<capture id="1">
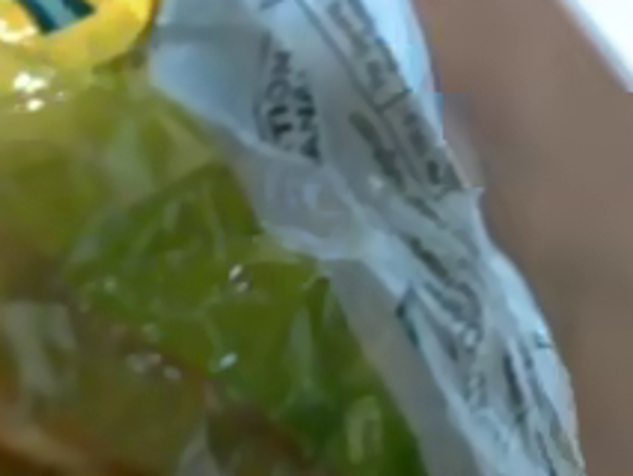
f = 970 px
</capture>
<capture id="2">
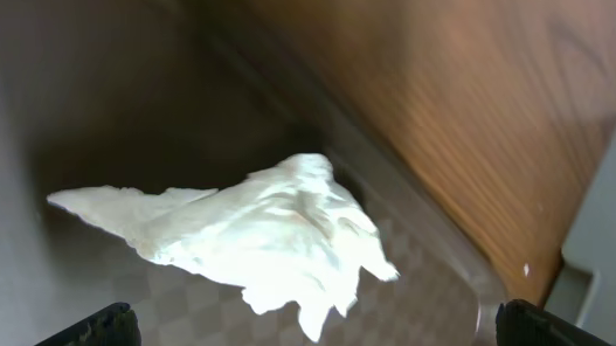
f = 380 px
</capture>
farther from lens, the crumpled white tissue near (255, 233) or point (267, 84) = point (267, 84)
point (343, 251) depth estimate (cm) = 15.5
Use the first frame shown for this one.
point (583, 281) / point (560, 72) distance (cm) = 8.7
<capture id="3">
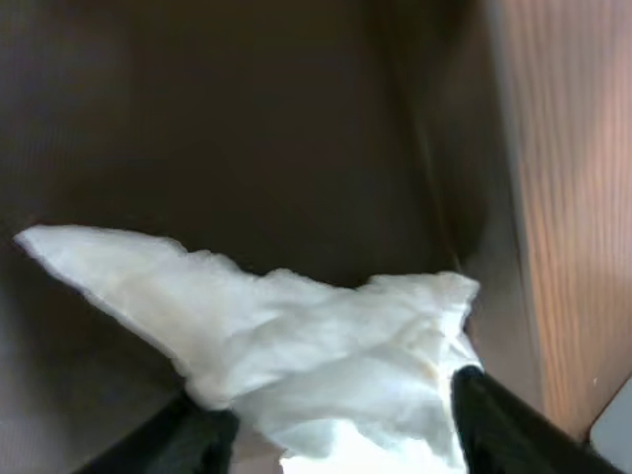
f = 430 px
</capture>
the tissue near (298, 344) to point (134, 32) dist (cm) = 6.4
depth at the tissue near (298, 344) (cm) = 9.2
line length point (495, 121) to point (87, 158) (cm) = 10.4
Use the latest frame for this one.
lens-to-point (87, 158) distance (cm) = 7.0
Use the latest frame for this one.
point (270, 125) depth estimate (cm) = 8.4
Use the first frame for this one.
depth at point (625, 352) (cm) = 34.2
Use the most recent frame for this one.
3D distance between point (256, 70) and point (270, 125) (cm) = 1.1
